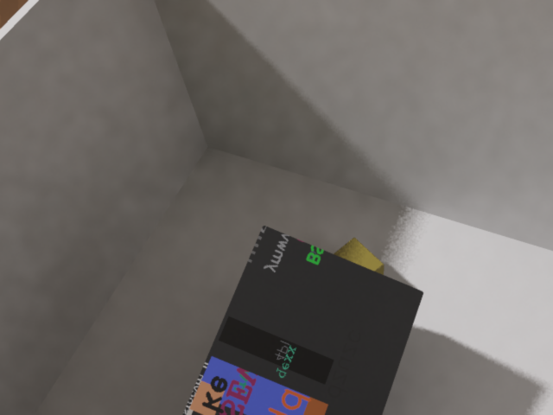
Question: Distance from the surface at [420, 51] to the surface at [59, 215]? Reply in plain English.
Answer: The straight-line distance between the surface at [59, 215] and the surface at [420, 51] is 0.242 m.

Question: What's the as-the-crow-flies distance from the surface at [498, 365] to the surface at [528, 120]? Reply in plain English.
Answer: The straight-line distance between the surface at [498, 365] and the surface at [528, 120] is 0.164 m.

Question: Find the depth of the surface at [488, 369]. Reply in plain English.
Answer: Relative to the camera, the surface at [488, 369] sits at a depth of 0.394 m.

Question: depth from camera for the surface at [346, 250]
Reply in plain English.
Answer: Measured from the camera, the surface at [346, 250] is 0.423 m away.

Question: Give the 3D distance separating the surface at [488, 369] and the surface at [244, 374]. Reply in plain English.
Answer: The segment joining the surface at [488, 369] and the surface at [244, 374] has a length of 0.177 m.

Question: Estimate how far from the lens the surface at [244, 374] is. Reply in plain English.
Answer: The surface at [244, 374] lies at roughly 0.317 m from the camera.

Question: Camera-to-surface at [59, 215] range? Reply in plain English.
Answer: The surface at [59, 215] sits 0.382 m from the camera.

